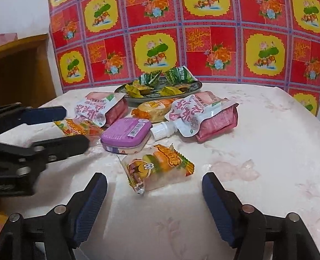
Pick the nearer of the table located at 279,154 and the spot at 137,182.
the spot at 137,182
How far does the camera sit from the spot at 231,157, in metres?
approx. 0.147 metres
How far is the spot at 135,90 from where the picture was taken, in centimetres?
approx. 30.8 centimetres
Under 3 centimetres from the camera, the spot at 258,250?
no
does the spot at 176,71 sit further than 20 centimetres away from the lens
yes
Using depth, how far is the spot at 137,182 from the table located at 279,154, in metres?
approx. 0.136 metres
